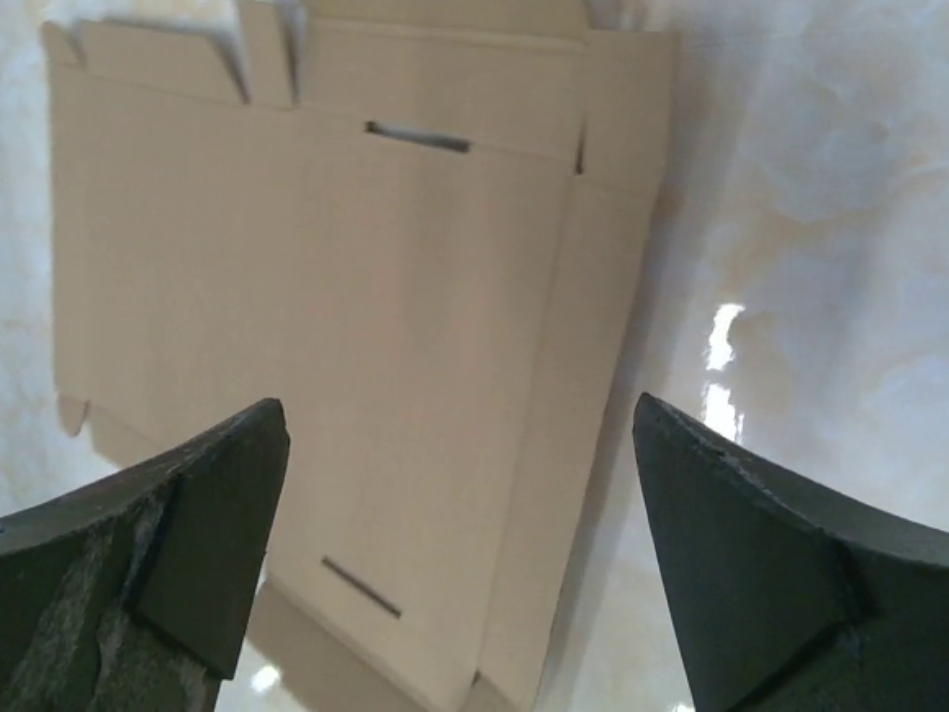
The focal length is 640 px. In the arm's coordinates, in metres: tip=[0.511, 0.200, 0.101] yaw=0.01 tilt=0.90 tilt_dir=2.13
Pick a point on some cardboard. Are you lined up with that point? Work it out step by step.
Cardboard: pixel (364, 236)
Where the gripper would land, going straight down: (586, 360)
Offset right in the image ≈ -0.094 m
Offset up in the image ≈ 0.039 m
Image right, in the arm's axes = (cos(yaw), sin(yaw)) = (cos(0.01), sin(0.01)) = (1.000, 0.010)
Image up, in the arm's axes = (-sin(yaw), cos(yaw)) = (-0.010, 1.000)
Move = offset right × image right + offset up × image up = -0.094 × (1.000, 0.010) + 0.039 × (-0.010, 1.000) = (-0.094, 0.038) m
New position = tip + move = (0.511, 0.200) + (-0.094, 0.038) = (0.417, 0.238) m
Length of the move = √((-0.094)² + 0.038²) = 0.101 m
Lined up (within 0.02 m)? 0.101 ≥ 0.02, so no
